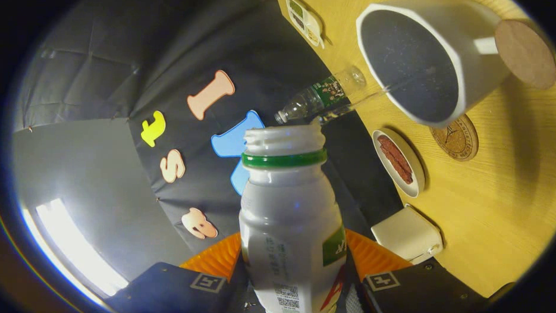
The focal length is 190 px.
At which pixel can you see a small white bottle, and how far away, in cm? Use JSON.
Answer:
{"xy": [290, 240], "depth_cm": 7.6}

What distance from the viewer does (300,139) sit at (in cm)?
7.9

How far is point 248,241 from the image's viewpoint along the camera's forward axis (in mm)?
84

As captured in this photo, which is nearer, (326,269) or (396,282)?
(396,282)

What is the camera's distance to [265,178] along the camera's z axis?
0.082m

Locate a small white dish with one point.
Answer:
(399, 162)

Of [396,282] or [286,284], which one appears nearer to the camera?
[396,282]

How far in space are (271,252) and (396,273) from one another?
58 millimetres

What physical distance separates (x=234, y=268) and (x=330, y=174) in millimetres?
623

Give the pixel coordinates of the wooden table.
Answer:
[507,198]

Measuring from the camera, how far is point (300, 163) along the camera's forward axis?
0.079 m

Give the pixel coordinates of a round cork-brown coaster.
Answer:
(455,137)

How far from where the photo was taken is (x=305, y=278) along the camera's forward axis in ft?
0.253

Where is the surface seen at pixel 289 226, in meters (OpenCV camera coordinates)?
(0.004, 0.033, 0.077)

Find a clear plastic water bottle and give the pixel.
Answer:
(323, 97)

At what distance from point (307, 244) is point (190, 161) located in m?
0.830

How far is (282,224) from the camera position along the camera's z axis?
7.7 cm

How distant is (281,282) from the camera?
82mm

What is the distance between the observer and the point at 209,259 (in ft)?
0.294

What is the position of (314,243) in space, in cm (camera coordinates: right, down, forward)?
(1.5, 4.4, 7.7)

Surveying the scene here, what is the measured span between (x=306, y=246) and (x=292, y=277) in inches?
0.94

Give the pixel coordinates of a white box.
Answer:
(407,235)
